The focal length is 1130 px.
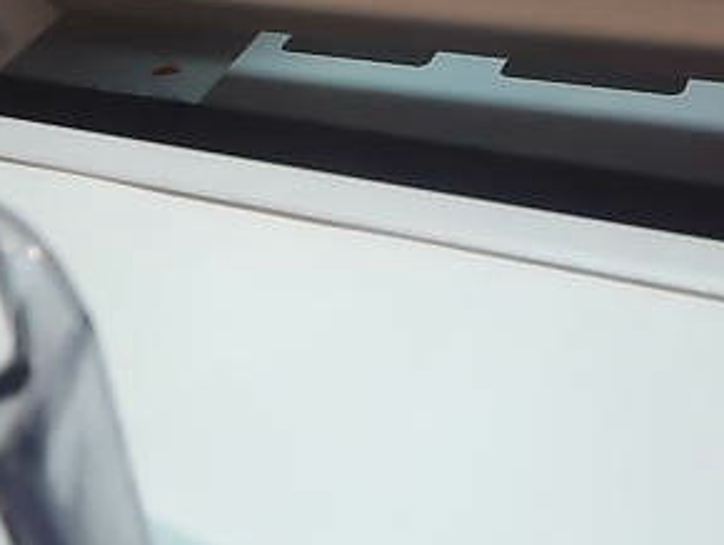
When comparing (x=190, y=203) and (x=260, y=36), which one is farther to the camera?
(x=260, y=36)

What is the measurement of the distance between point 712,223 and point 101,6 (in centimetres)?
17.5

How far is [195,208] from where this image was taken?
0.231 meters

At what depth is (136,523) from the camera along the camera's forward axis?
0.172 m

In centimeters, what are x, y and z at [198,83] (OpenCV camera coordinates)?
(-3.9, -4.5, 26.8)

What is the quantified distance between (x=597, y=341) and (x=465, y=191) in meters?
0.047

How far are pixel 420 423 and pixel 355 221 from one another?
53mm

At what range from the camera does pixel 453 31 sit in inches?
10.68

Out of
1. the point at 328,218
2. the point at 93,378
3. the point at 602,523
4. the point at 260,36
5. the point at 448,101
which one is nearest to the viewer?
the point at 602,523

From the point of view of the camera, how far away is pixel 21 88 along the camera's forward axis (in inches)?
10.85

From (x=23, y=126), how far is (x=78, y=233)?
48mm

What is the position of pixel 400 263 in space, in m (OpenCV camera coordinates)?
(0.007, -0.002, 0.210)

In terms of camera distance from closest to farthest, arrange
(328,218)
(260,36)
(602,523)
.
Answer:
(602,523)
(328,218)
(260,36)

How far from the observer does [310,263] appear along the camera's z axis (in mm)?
213

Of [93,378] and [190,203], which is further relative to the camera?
[190,203]

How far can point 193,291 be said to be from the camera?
0.212m

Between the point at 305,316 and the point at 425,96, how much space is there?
0.233ft

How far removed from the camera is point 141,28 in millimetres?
292

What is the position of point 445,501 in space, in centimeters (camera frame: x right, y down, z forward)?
(1.2, 3.4, 17.1)

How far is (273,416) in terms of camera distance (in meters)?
0.187

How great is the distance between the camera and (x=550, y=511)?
167 millimetres

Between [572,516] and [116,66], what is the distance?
16.8cm

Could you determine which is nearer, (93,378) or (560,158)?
(93,378)
